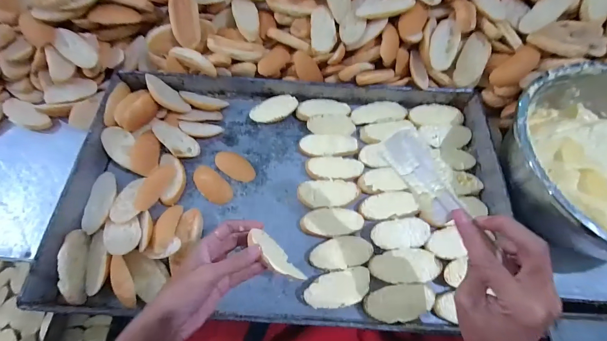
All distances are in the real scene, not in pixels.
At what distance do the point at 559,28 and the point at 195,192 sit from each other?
620 millimetres

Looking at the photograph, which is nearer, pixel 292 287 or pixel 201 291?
pixel 201 291

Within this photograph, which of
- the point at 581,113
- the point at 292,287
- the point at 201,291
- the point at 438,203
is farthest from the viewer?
the point at 581,113

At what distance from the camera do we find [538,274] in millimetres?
228

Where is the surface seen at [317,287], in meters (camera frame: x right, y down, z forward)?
(0.019, 0.153, 0.377)

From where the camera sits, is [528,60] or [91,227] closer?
[91,227]

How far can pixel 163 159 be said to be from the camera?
46.1 cm

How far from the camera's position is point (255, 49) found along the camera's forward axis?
482mm

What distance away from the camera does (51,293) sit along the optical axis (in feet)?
1.20

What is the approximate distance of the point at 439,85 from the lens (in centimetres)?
48.4

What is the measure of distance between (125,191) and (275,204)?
22.4 cm

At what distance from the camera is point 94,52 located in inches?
19.03

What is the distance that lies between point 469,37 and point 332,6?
234 mm

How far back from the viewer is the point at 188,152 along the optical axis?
1.529 feet

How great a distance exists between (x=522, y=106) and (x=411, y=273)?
27.0cm

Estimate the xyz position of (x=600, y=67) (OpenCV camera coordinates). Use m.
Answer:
(0.434, -0.151, 0.421)

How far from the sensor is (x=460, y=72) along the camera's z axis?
47.4cm

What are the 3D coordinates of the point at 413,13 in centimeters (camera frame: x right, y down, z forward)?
(17.9, -25.6, 46.8)

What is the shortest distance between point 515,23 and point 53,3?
2.381 feet

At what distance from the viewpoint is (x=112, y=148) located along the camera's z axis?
44.0 centimetres

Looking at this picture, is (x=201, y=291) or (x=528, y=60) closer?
(x=201, y=291)

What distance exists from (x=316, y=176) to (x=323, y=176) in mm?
11

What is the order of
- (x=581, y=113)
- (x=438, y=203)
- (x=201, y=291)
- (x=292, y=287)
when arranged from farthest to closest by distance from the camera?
1. (x=581, y=113)
2. (x=292, y=287)
3. (x=201, y=291)
4. (x=438, y=203)
